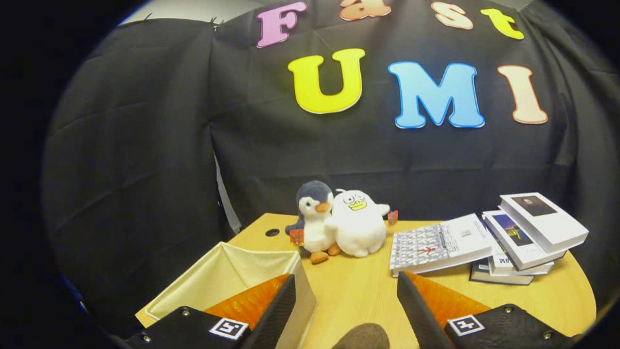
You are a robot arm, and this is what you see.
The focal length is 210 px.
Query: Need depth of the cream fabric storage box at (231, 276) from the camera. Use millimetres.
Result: 379 millimetres
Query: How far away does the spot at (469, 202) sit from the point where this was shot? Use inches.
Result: 25 inches
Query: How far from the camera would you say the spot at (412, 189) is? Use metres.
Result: 0.73 metres
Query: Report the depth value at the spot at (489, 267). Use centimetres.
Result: 28 centimetres
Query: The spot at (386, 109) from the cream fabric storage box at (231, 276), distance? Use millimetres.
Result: 759 millimetres
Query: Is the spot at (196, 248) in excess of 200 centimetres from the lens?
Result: No
